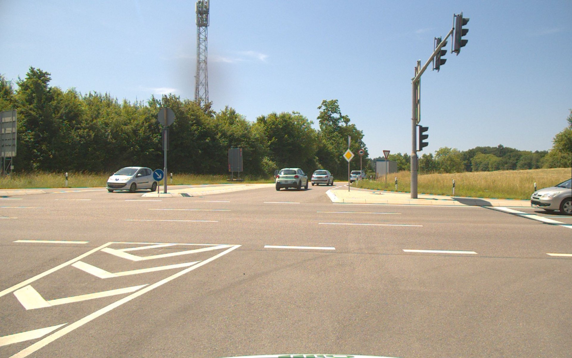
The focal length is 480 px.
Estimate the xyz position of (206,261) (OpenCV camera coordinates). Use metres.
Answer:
(-1.46, 1.42, 8.40)

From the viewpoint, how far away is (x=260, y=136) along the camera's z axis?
72789 mm

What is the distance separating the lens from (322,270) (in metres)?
7.80

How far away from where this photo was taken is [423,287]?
6.68m

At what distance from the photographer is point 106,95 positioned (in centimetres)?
6293

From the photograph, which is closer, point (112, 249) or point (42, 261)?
point (42, 261)

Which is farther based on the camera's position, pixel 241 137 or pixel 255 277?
pixel 241 137

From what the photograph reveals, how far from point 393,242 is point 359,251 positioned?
1.55 m

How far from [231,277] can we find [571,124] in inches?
3380

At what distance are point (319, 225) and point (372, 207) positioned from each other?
6.44 m

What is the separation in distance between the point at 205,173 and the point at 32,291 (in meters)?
57.7

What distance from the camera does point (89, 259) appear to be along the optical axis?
27.5ft

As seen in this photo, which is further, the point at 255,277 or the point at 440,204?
the point at 440,204

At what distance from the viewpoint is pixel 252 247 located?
389 inches

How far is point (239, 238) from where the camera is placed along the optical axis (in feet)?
36.7

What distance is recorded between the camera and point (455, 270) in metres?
8.02

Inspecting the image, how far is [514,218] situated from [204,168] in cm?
4983

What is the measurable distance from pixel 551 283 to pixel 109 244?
323 inches

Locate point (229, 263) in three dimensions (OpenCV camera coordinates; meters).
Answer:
(-1.06, 1.43, 8.27)

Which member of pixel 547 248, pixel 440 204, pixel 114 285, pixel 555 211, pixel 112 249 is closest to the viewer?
pixel 114 285

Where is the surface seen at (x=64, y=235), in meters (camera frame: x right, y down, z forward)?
(-5.28, 1.32, 11.22)

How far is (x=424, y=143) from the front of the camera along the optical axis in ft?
75.8

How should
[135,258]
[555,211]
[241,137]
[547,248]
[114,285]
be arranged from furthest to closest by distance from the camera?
[241,137], [555,211], [547,248], [135,258], [114,285]
